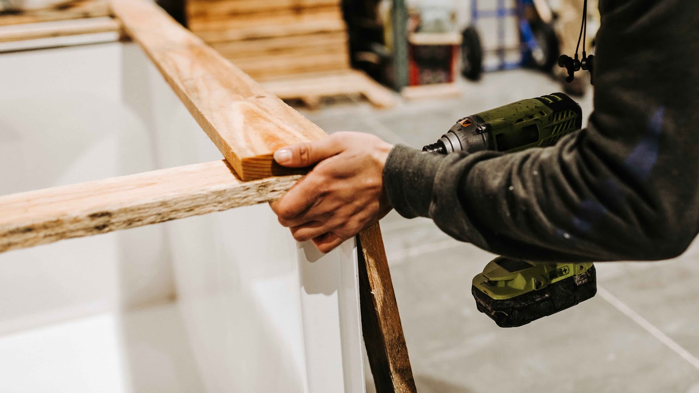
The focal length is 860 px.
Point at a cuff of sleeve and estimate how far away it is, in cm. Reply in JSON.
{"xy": [410, 180], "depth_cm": 84.9}
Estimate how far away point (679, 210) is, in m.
0.753
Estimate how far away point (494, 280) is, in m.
0.962
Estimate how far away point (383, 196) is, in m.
0.895
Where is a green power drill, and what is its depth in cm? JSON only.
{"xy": [504, 273], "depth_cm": 96.6}
